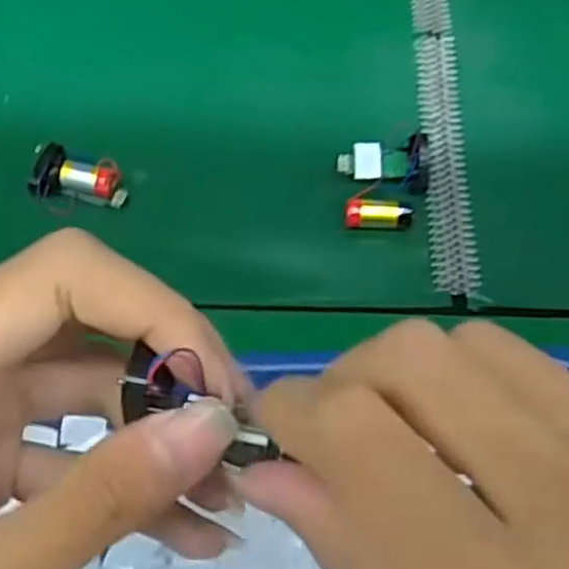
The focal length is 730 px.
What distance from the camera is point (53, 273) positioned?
15.0cm

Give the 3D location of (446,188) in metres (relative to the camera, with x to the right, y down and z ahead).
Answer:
(0.095, -0.056, 0.431)

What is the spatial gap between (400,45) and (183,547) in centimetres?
39.1

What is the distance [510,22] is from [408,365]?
441 mm

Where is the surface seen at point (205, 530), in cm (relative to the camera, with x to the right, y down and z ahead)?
(-2.1, 6.4, 19.1)

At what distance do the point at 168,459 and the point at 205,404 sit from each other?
0.048 feet

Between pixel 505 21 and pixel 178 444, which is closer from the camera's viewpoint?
pixel 178 444

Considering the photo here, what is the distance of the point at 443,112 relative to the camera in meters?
0.457

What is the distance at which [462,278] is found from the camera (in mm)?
399

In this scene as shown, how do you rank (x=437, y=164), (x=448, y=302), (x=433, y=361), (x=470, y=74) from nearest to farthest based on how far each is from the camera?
(x=433, y=361), (x=448, y=302), (x=437, y=164), (x=470, y=74)

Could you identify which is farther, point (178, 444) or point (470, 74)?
point (470, 74)

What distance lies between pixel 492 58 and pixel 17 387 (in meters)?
0.419

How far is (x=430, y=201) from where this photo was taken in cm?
42.7

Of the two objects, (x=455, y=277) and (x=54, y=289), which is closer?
(x=54, y=289)

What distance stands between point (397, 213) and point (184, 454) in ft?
0.913

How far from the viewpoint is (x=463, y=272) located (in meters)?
0.402

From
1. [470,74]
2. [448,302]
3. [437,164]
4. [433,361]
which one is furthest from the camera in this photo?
[470,74]

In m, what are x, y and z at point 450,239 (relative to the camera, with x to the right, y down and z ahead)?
(0.094, -0.025, 0.413)

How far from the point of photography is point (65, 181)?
412mm

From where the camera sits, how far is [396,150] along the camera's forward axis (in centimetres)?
42.2

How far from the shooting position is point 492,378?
0.456 ft

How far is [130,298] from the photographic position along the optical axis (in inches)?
6.10
